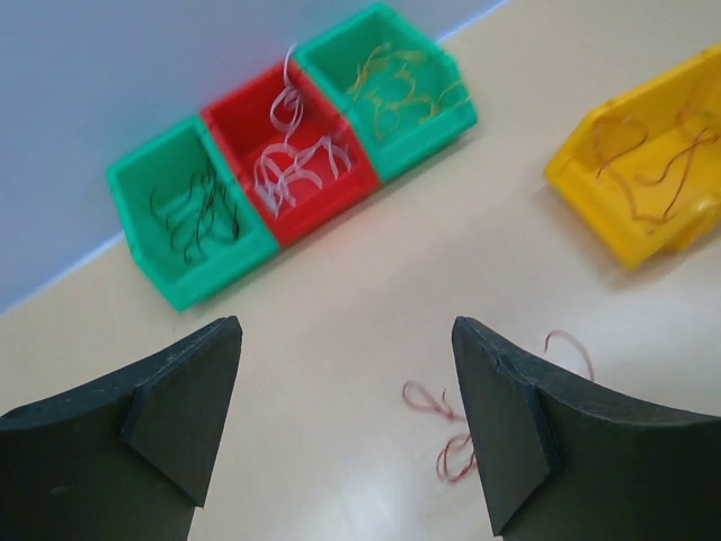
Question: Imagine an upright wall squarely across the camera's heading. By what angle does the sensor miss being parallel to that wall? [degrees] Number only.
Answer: 59

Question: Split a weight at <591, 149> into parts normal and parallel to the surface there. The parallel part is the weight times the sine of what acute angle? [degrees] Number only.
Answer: 86

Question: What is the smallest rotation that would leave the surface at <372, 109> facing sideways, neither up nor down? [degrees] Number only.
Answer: 82

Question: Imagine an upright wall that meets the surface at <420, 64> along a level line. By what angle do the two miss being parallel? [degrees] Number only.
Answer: 7

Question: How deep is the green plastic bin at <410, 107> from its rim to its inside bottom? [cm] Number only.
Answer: 6.7

